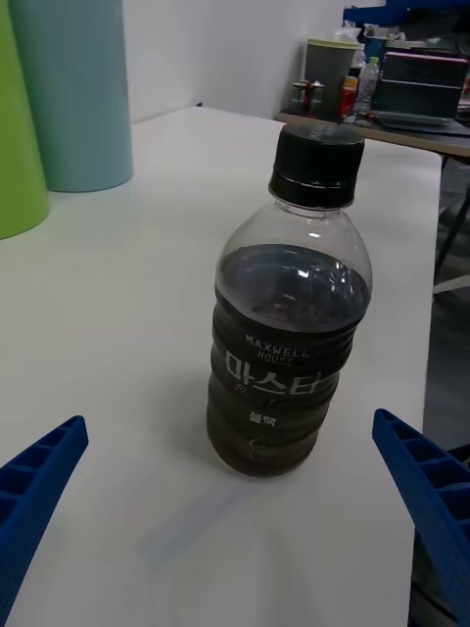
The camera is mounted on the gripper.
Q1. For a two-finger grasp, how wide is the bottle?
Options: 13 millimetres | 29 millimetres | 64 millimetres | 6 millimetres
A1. 64 millimetres

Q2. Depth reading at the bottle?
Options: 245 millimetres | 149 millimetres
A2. 149 millimetres

